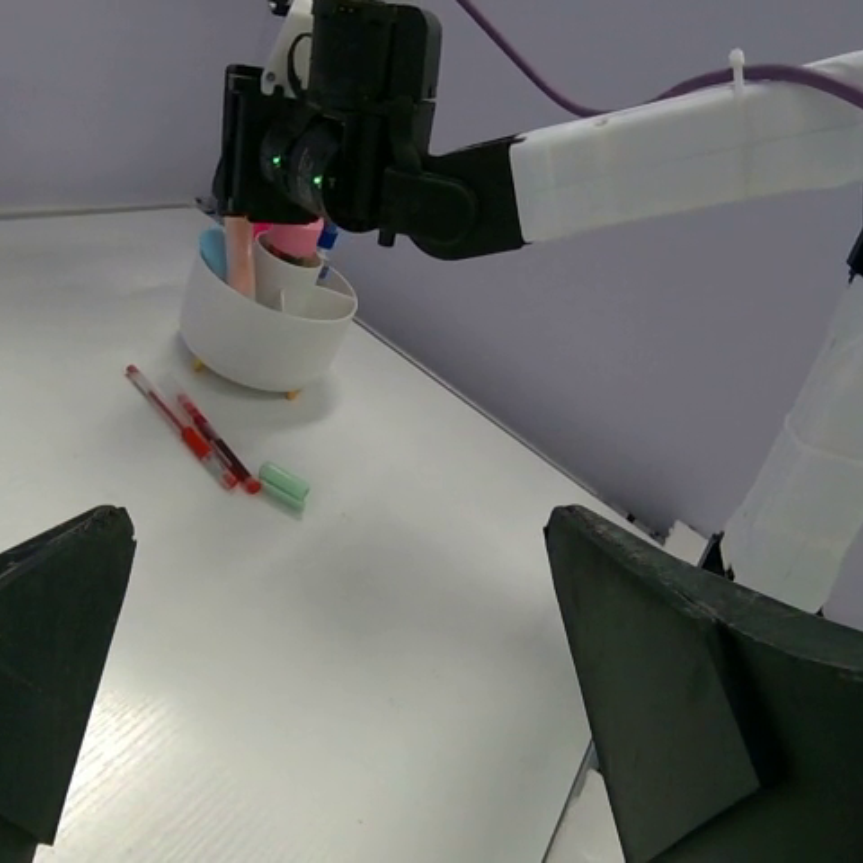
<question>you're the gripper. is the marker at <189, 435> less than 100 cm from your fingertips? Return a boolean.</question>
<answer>True</answer>
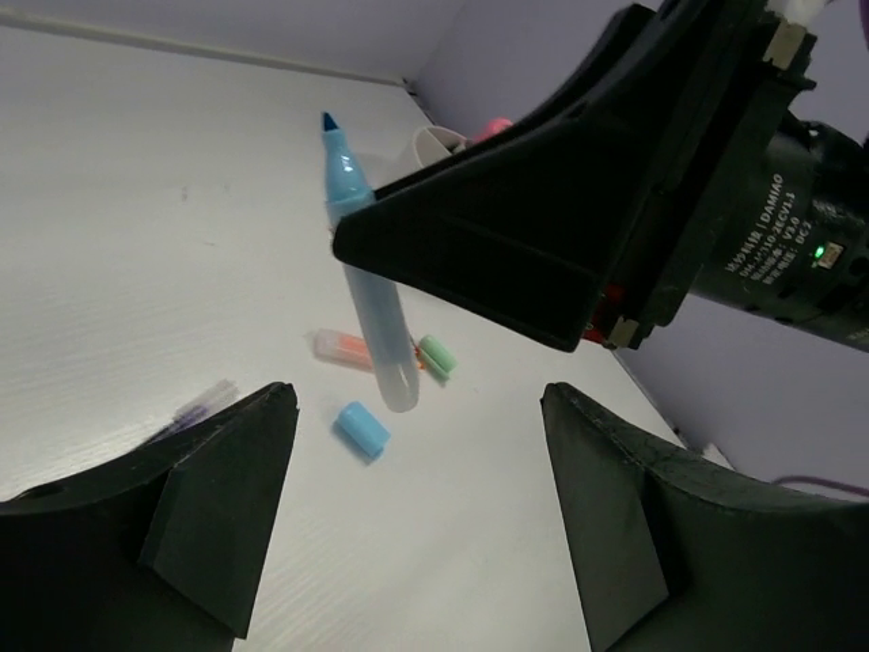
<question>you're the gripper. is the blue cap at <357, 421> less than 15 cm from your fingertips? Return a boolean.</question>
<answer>False</answer>
